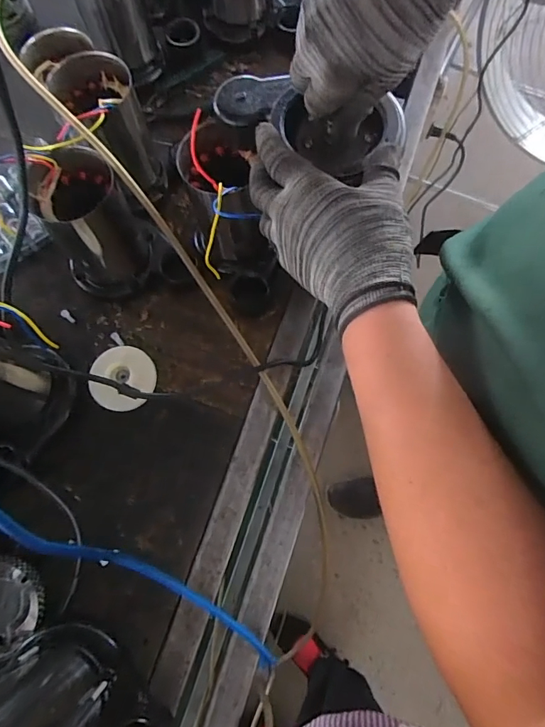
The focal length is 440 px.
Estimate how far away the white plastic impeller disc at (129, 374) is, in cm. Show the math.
Endpoints: (88, 381), (157, 381)
True span ≈ 8.6 cm
Span in the image = 157 - 88 = 69 px
Distance from the camera = focal length * true span / span in the image = 440 * 8.6 / 69 = 54.8 cm
